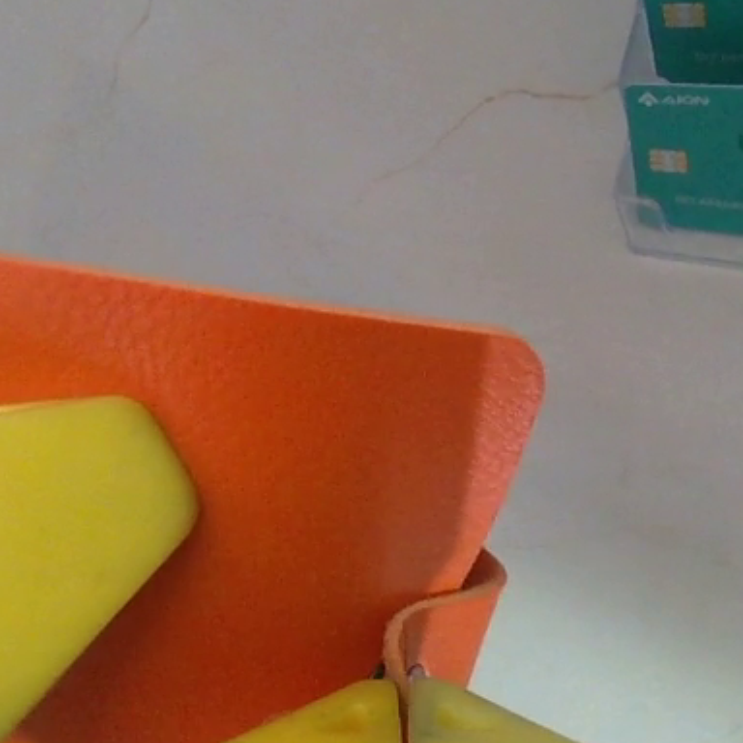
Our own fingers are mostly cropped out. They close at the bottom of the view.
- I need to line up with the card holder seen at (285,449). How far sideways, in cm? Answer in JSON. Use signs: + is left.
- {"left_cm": 1.4}
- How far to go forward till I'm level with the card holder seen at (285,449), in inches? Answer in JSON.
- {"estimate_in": 0.3}
